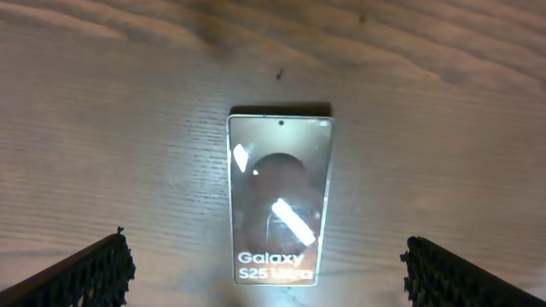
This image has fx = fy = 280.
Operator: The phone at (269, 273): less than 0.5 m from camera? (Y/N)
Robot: Y
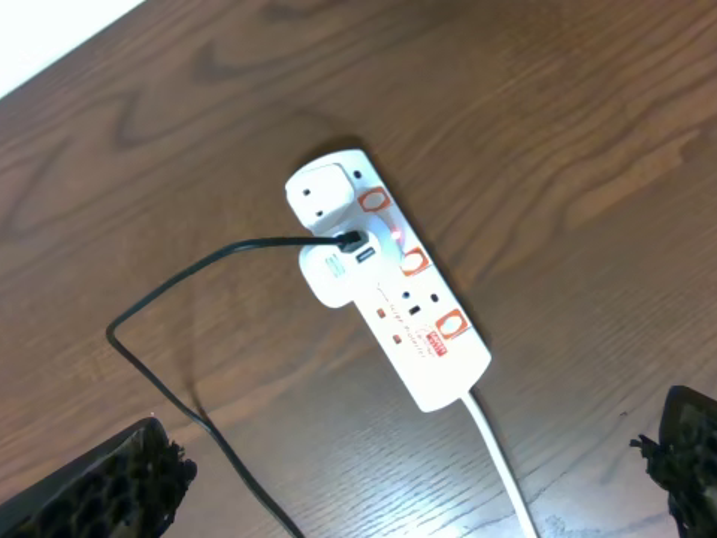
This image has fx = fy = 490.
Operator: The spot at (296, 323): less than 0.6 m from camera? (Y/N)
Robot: Y
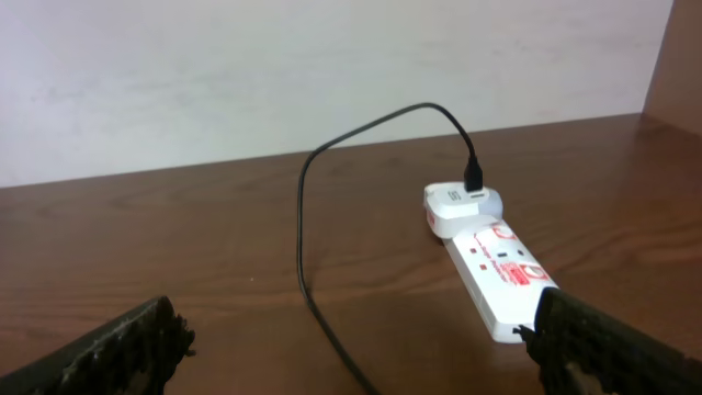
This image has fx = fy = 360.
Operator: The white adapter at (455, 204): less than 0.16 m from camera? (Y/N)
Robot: N
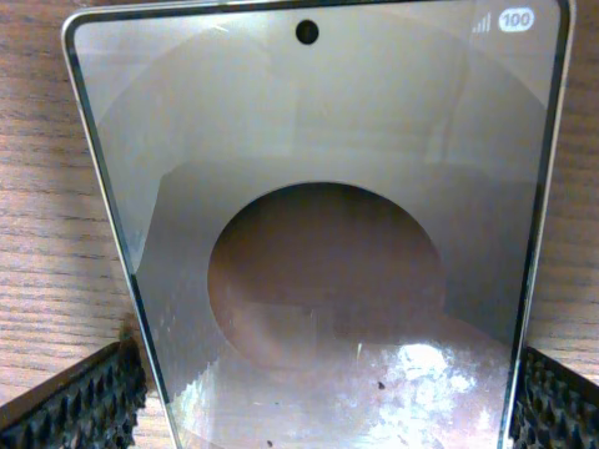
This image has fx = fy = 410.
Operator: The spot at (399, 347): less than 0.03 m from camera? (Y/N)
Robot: N
